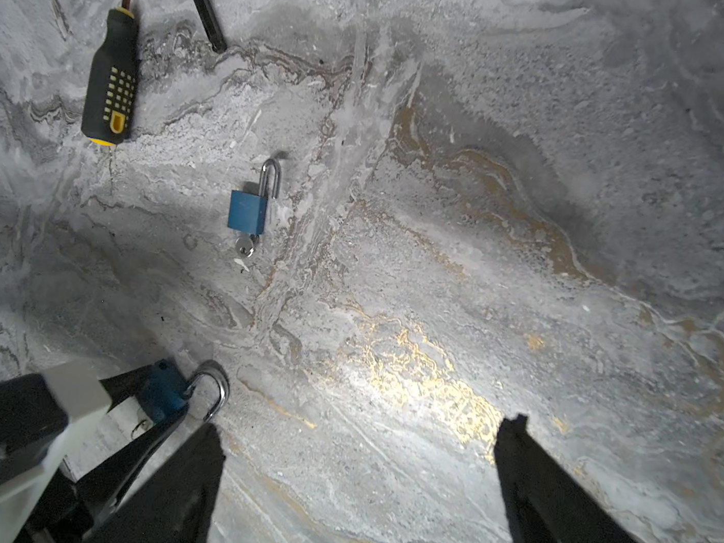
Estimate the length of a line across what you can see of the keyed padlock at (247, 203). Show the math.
Physical size ≈ 2.7 cm
Endpoints: (231, 196), (266, 211)
Size in pixels = √((266 − 231)² + (211 − 196)²) = 38 px
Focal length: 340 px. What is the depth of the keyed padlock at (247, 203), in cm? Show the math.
Depth = focal length × physical size ÷ size in pixels = 340 × 2.7 ÷ 38 = 24.2 cm
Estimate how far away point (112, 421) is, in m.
0.309
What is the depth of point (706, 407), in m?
0.148
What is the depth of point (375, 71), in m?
0.198
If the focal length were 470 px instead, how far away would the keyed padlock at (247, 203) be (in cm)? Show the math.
Depth = focal length × physical size ÷ size in pixels = 470 × 2.7 ÷ 38 = 33.4 cm
